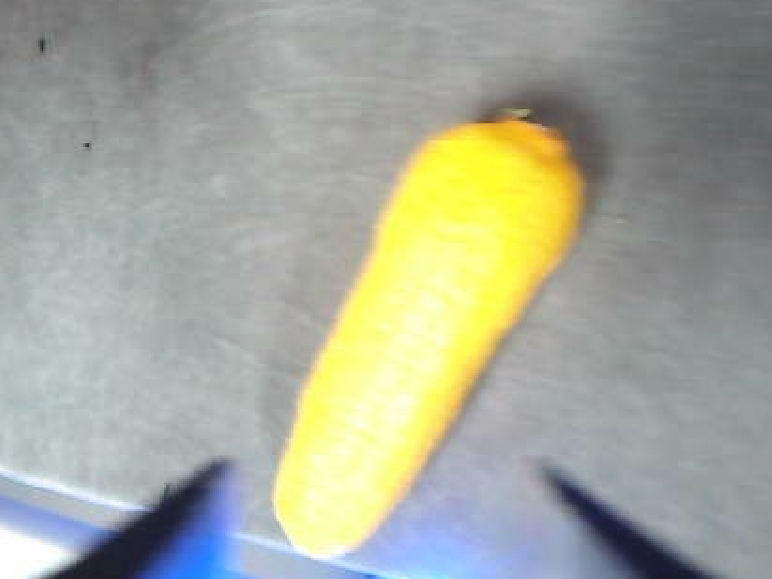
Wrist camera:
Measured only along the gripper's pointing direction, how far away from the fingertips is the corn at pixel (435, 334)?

3.4 inches.

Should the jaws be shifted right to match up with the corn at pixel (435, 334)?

Yes.

